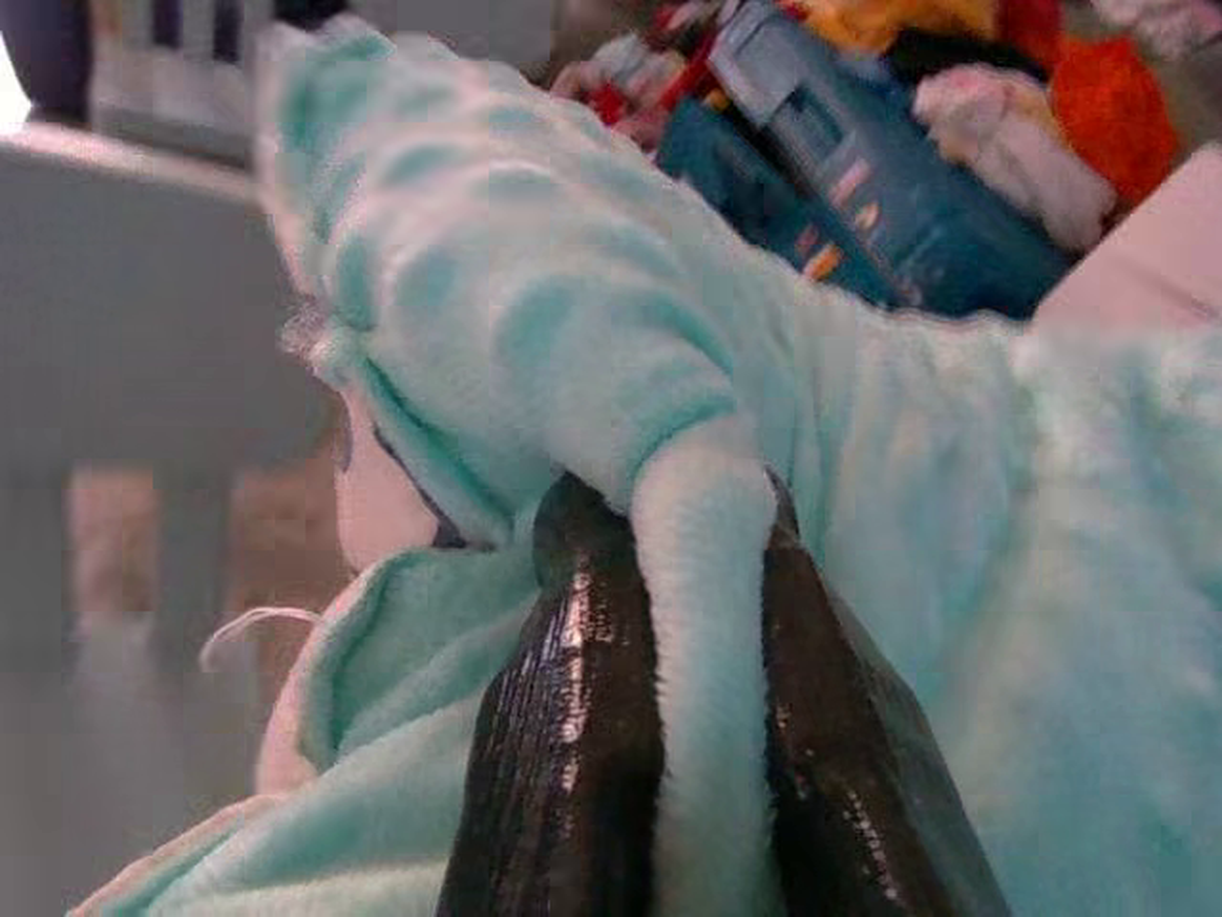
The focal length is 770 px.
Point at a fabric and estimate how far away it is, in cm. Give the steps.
Position in the image: (990, 123)
Edge pixels: (932, 76), (1109, 211)
Apparent size = √((1109 − 932)² + (211 − 76)²) = 223 px
Real size ≈ 24.6 cm
Distance = focal length × real size / apparent size = 770 × 24.6 / 223 = 84.9 cm
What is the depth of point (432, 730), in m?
0.09
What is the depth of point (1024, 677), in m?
0.10
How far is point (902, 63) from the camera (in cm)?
91.8
